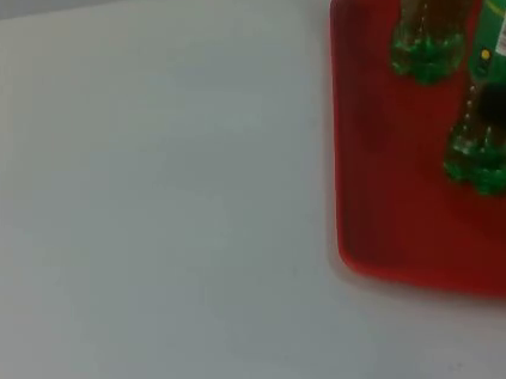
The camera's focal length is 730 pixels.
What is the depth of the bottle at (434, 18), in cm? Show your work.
True size ≈ 4.9 cm
Edge pixels: (401, 14), (464, 23)
Size in pixels = sqrt((464 - 401)^2 + (23 - 14)^2) = 64 px
Depth = focal length * true size / size in pixels = 730 * 4.9 / 64 = 55.9 cm
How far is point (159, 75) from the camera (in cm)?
65.0
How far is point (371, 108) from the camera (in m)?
0.605
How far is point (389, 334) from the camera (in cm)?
46.7
